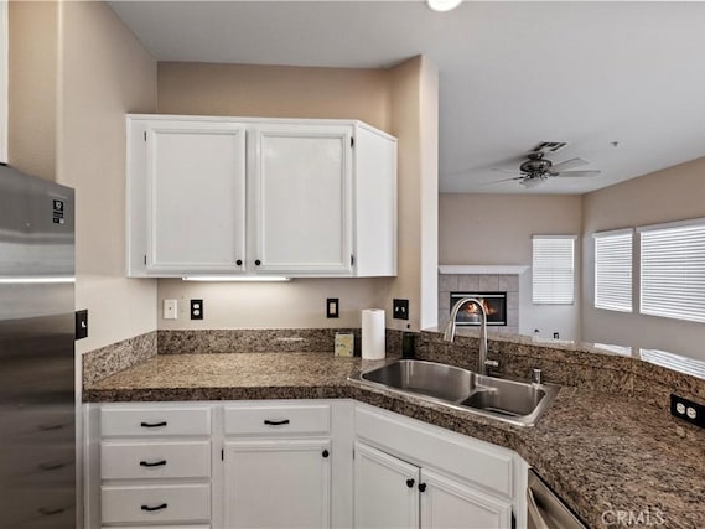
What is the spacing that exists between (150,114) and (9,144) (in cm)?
79

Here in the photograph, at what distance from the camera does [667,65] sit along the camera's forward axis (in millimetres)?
2359

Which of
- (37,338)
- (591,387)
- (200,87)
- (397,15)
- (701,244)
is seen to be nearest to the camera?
(37,338)

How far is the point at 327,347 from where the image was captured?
2.42 metres

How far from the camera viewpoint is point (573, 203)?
21.3ft

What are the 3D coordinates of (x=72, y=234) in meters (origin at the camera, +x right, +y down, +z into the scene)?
(-1.07, -0.11, 1.53)

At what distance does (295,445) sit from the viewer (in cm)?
174

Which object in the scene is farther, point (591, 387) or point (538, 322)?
point (538, 322)

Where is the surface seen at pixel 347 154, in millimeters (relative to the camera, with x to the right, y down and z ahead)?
(-25, -589, 2100)

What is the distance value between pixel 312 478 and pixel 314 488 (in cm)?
4

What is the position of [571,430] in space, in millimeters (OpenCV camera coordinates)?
(672, 508, 1190)

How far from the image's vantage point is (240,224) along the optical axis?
204 centimetres

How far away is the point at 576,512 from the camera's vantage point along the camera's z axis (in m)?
0.91

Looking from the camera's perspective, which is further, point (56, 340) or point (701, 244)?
point (701, 244)

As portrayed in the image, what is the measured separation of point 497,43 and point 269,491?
252 cm

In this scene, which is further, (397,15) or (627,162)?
(627,162)

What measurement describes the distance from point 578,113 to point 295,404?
3.11m

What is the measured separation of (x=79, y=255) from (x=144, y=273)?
401mm

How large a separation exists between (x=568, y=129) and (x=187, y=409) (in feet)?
12.2

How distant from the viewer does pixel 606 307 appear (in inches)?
234

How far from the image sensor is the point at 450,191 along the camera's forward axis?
6227mm

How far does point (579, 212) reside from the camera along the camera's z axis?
256 inches

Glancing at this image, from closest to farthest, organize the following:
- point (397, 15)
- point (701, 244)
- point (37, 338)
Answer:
point (37, 338) < point (397, 15) < point (701, 244)
